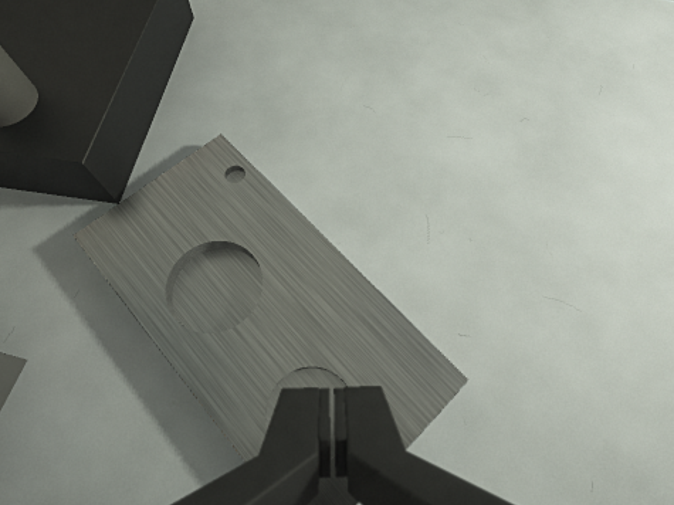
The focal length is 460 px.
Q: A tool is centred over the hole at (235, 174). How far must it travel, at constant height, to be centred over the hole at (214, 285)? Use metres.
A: 0.06
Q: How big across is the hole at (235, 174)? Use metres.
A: 0.01
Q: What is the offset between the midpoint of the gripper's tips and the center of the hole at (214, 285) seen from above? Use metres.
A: 0.08
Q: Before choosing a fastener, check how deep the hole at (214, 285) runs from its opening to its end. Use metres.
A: 0.01
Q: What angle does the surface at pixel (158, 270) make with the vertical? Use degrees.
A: 90
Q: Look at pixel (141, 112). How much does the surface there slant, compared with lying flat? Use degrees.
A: 90
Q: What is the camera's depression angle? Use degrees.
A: 68
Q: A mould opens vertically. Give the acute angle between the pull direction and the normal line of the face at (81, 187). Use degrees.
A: 90
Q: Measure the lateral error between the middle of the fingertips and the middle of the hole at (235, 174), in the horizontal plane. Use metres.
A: 0.13
